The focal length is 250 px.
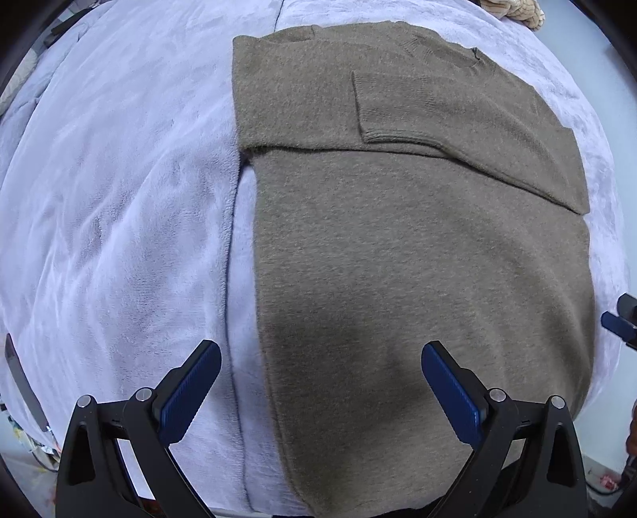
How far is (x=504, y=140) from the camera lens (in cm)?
17.4

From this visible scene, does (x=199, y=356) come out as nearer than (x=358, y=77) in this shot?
Yes

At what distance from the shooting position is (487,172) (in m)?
0.176

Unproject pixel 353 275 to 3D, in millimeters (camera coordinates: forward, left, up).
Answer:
(164, -22, -4)

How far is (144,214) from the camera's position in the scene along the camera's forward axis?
0.154 metres

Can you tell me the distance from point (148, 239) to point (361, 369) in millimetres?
185

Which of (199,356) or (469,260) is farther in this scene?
(469,260)

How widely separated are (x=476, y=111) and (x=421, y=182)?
0.119 m

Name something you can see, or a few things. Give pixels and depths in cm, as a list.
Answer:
- olive-brown knit sweater [418, 259]: 16.5 cm
- lavender fleece blanket [119, 219]: 16.3 cm

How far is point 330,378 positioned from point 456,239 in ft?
0.454

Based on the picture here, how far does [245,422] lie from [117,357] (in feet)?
0.401

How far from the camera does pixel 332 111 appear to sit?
169mm

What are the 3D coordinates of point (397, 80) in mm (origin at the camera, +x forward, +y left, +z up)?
(166, -70, 172)

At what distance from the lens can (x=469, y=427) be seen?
0.183 feet

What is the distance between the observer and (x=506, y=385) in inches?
6.15

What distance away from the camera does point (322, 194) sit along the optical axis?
6.63 inches

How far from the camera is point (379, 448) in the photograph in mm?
151
